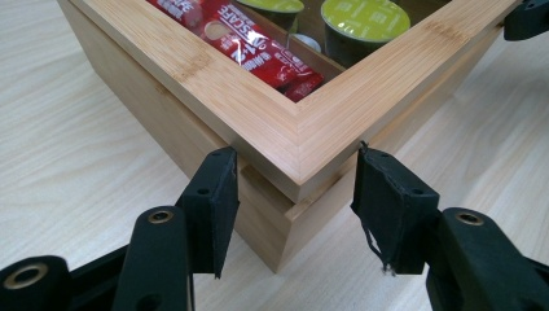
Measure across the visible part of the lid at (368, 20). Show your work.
Physical size ~ 5.2 cm
Opposite edges: (325, 20), (409, 20)
Size in the image = 409 - 325 = 84 px
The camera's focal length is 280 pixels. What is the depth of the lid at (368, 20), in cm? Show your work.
Depth = focal length * physical size / size in the image = 280 * 5.2 / 84 = 17.3 cm
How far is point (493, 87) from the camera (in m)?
0.266
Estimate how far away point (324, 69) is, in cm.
15.3
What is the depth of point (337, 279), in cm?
15.7
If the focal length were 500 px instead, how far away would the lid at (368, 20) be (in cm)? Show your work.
Depth = focal length * physical size / size in the image = 500 * 5.2 / 84 = 31.0 cm
